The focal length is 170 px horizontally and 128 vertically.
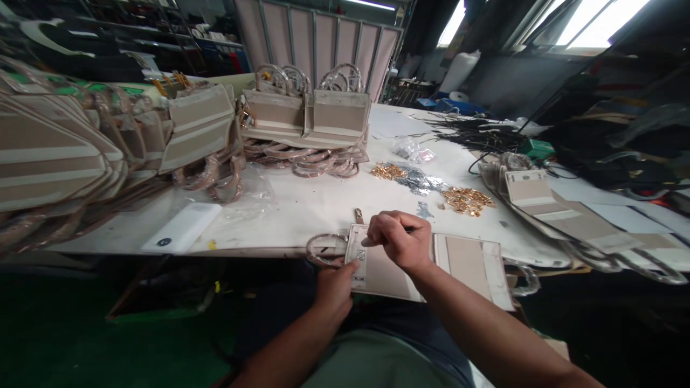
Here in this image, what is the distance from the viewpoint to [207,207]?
0.404 m

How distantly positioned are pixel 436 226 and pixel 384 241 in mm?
333

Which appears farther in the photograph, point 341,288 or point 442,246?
point 442,246

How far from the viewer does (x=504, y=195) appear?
24.17 inches

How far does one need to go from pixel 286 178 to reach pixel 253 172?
94 mm

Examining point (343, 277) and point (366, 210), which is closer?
point (343, 277)

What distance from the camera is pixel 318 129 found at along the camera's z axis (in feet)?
2.032

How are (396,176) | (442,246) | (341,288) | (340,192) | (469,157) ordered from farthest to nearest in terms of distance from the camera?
(469,157) > (396,176) > (340,192) > (442,246) > (341,288)

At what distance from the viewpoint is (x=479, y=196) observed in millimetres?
620

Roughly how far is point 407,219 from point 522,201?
2.099 ft

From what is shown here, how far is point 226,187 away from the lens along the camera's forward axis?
1.365 ft

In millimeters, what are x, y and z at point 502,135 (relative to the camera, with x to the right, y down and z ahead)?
(1007, -536, 1143)

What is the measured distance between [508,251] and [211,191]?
0.816 meters

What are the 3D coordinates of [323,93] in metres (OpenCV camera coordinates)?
(-0.089, -0.435, 0.543)

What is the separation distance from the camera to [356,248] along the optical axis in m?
0.389

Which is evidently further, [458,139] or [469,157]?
[458,139]

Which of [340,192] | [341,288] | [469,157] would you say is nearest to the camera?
[341,288]

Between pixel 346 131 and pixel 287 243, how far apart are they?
0.495 m

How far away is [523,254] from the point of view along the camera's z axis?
0.447 m

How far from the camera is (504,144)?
1060mm

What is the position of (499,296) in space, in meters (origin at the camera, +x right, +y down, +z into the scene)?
(0.320, 0.293, 0.370)

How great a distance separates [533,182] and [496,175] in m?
0.113

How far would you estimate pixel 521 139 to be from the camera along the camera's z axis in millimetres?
1133
